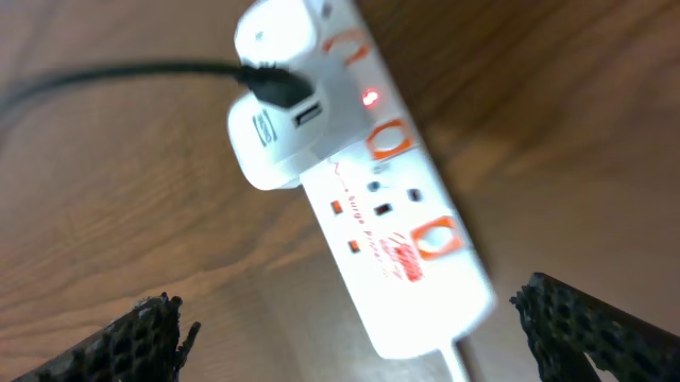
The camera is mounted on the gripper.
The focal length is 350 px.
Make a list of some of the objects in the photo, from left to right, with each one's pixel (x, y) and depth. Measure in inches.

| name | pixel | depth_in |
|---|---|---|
| white USB charger plug | [272, 145] | 6.1 |
| black USB cable | [279, 87] | 5.2 |
| white power strip | [407, 260] | 6.7 |

